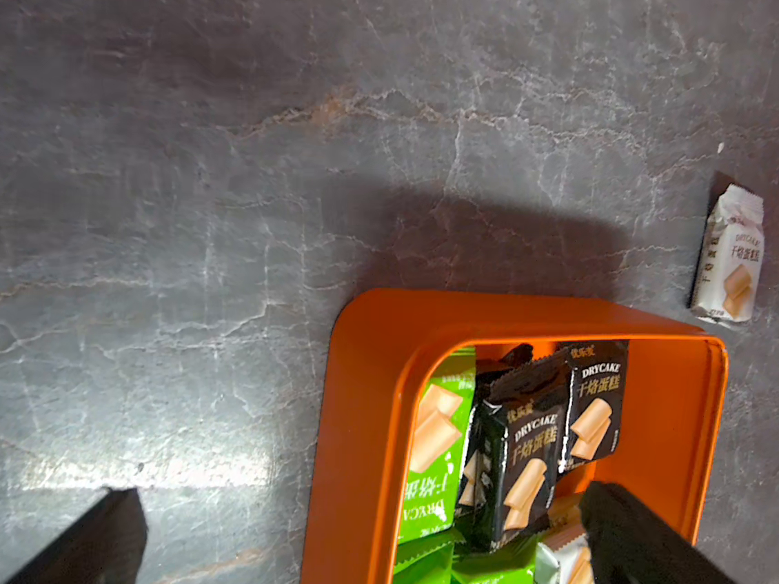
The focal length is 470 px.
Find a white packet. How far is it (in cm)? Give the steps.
Position in the image: (735, 230)
Edge pixels: (719, 321), (743, 189)
Size in pixels = √((743 - 719)² + (321 - 189)²) = 134 px
True size ≈ 8.4 cm
Distance from the camera = focal length · true size / size in pixels = 470 · 8.4 / 134 = 29.5 cm
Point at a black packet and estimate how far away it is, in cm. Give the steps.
Position in the image: (523, 409)
Edge pixels: (508, 541), (526, 364)
Size in pixels = √((526 - 508)² + (541 - 364)²) = 178 px
True size ≈ 7.5 cm
Distance from the camera = focal length · true size / size in pixels = 470 · 7.5 / 178 = 19.8 cm
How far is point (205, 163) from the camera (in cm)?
16.0
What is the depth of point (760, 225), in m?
0.32
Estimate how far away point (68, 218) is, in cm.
14.4
